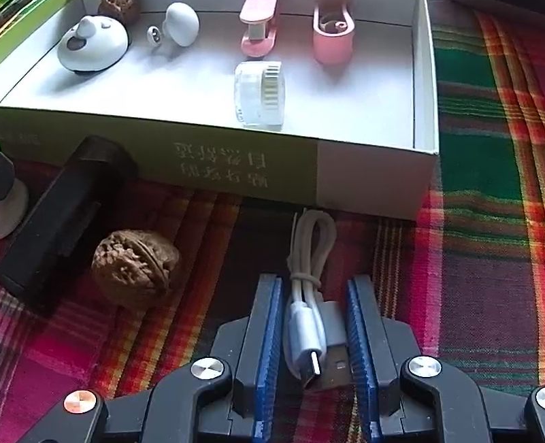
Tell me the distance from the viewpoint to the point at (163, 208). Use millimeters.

roughly 160 mm

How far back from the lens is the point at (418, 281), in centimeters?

roughly 13.4 cm

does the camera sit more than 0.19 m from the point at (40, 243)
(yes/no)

no

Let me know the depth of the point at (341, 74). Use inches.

roughly 7.8 in

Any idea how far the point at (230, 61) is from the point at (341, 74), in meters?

roughly 0.060 m

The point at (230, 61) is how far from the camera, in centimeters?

roughly 21.1 cm

